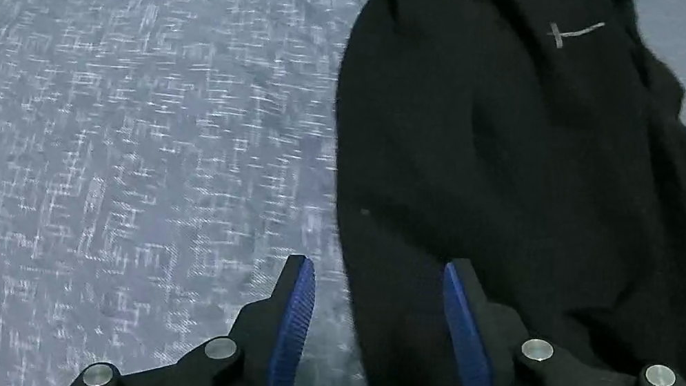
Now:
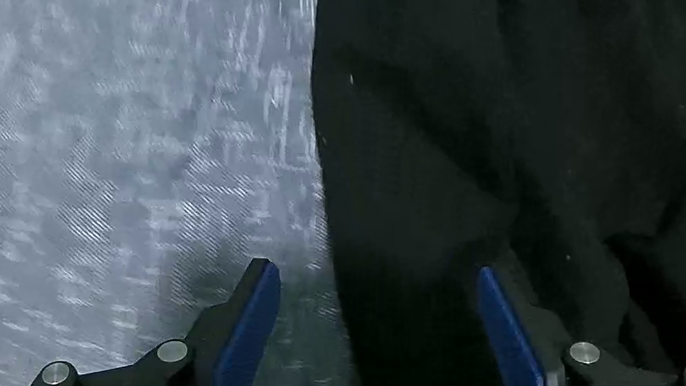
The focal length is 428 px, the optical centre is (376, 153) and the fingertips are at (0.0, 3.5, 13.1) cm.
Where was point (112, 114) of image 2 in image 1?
[188, 242]
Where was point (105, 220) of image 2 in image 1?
[192, 319]
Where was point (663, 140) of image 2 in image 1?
[619, 227]
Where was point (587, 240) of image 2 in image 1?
[548, 319]
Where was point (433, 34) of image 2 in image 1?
[422, 175]
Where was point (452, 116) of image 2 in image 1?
[444, 237]
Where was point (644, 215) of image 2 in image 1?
[604, 290]
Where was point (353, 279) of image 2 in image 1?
[372, 354]
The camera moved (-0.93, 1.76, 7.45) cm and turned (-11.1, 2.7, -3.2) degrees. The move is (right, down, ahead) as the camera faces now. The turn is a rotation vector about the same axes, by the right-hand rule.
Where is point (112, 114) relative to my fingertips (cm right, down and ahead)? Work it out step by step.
Match in image 1: (188, 242)
Lens distortion: too large to triangulate
Depth by eye ≈ 15.7 cm
Right of the camera ≈ -11.3 cm
Down from the camera ≈ -1.6 cm
Offset = (right, down, depth) - fingertips = (-11.3, -1.6, 15.7) - (0.0, 3.5, 13.1) = (-11.3, -5.1, 2.6) cm
If I closed now, would that point be between the fingertips? no
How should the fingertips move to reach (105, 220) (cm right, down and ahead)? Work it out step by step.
Match in image 1: (192, 319)
Lens distortion: too large to triangulate
Depth by eye ≈ 14.4 cm
Right of the camera ≈ -10.8 cm
Down from the camera ≈ 2.7 cm
Offset = (right, down, depth) - fingertips = (-10.8, 2.7, 14.4) - (0.0, 3.5, 13.1) = (-10.8, -0.8, 1.3) cm
If I closed now, would that point be between the fingertips? no
